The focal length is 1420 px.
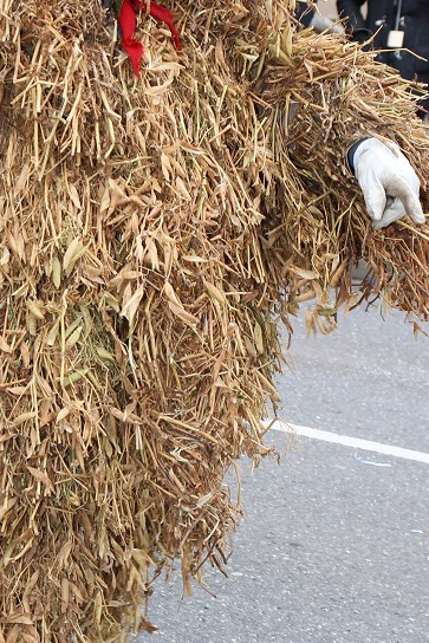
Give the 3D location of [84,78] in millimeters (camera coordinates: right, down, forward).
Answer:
(-222, -416, 2413)

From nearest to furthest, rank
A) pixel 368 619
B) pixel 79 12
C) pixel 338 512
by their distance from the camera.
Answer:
pixel 79 12 < pixel 368 619 < pixel 338 512

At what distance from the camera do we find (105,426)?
2485 millimetres

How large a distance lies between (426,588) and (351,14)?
4.09m

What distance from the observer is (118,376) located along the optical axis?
2489mm

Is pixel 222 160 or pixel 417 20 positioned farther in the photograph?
pixel 417 20

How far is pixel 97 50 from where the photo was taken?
2463mm

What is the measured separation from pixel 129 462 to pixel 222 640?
1.24 m

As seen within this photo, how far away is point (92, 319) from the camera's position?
2.46m

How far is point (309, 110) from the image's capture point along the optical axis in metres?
2.73

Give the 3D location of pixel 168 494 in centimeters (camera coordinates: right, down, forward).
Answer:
(-8, 31, 256)

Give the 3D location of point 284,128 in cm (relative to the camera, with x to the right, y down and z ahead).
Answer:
(13, -37, 274)

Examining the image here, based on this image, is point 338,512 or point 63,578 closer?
point 63,578

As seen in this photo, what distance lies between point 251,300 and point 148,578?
596 mm

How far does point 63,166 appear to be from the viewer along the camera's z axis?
244cm

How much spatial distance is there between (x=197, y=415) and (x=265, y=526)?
6.22ft

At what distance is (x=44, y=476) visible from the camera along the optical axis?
7.85 ft

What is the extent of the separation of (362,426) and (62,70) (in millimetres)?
3234

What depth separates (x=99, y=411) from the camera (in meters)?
2.46

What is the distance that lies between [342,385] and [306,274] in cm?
317

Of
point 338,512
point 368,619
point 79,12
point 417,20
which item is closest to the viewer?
point 79,12

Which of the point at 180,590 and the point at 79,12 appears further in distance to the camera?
the point at 180,590

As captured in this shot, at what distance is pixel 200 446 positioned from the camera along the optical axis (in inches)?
100
